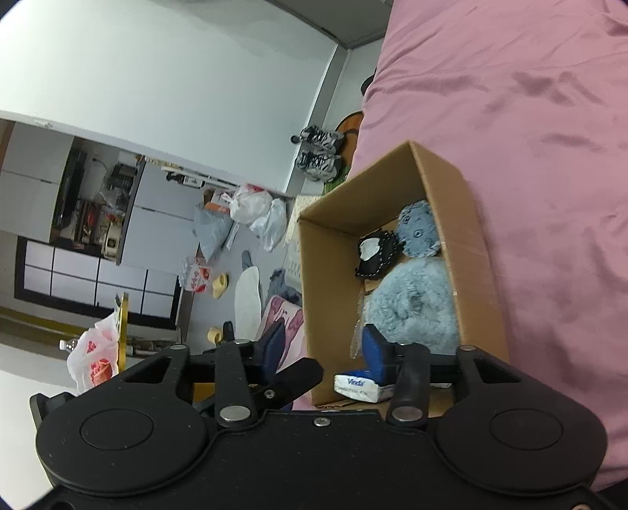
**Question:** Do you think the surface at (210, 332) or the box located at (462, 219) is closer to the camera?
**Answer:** The box located at (462, 219).

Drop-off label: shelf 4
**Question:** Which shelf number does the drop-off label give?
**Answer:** The drop-off label gives shelf 4.

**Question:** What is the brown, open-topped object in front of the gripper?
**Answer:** A cardboard box

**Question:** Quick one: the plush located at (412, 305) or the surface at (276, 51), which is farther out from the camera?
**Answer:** The surface at (276, 51).

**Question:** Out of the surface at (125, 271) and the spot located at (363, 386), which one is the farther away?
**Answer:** The surface at (125, 271).

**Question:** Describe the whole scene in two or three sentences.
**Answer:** A black gripper reaches toward an open cardboard box holding fluffy blue-grey items and a small blue-and-white pack, next to a pink sheet. The view is tilted sideways, with shoes, plastic bags and slippers on the floor beyond. White cabinets and a dark-framed paned window or door are in the background.

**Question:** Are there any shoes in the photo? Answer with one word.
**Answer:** Yes

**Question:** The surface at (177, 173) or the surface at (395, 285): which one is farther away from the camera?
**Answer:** The surface at (177, 173).

